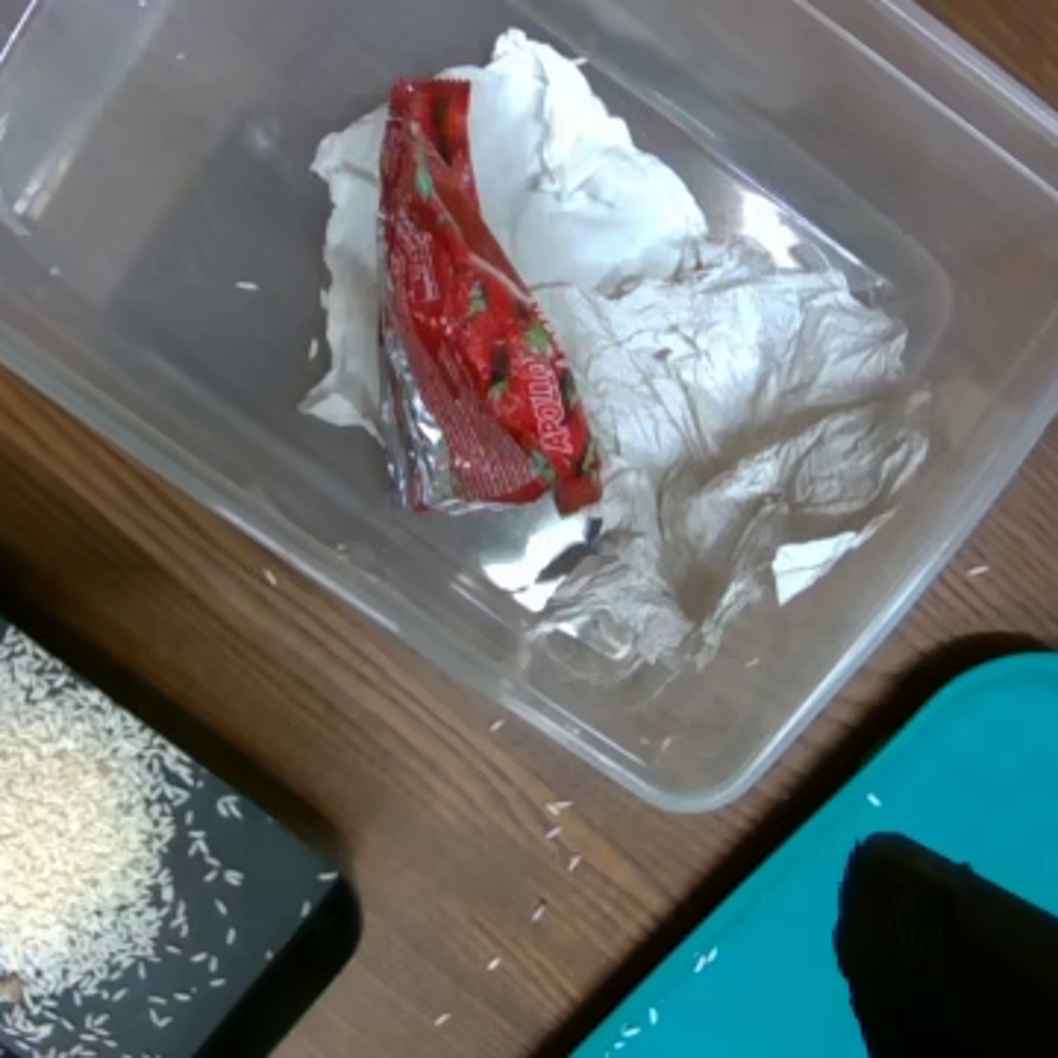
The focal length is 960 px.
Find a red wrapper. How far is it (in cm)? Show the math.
Location: (492, 439)
Edge pixels: (391, 122), (508, 504)
Size in pixels = sqrt((508 - 391)^2 + (504 - 122)^2) = 400 px
Actual size ≈ 11.1 cm
Depth = focal length * actual size / size in pixels = 960 * 11.1 / 400 = 26.6 cm
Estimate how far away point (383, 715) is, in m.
0.34
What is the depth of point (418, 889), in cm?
35.1
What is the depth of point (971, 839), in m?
0.34
